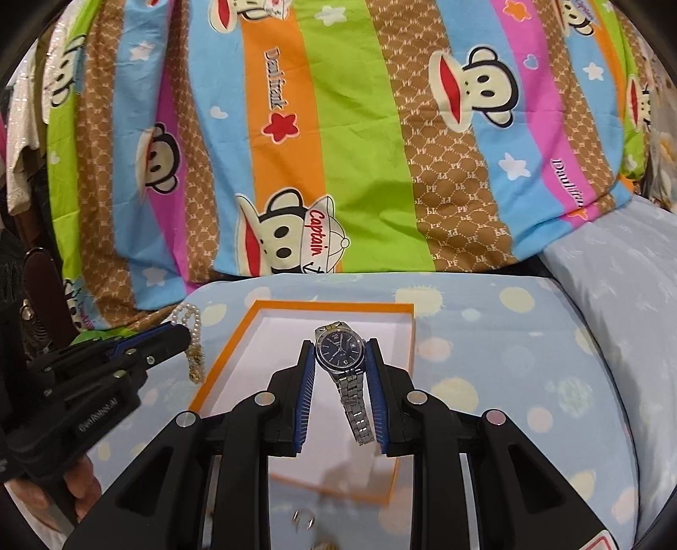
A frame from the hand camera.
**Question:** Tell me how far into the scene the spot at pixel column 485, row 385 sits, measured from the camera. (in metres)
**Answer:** 0.215

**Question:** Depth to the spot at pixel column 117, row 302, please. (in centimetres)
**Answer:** 46.2

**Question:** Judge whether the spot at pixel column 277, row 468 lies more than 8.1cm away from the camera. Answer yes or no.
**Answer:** yes

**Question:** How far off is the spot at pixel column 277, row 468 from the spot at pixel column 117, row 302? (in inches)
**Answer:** 22.3

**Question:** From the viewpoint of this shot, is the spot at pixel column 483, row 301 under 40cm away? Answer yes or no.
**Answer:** yes

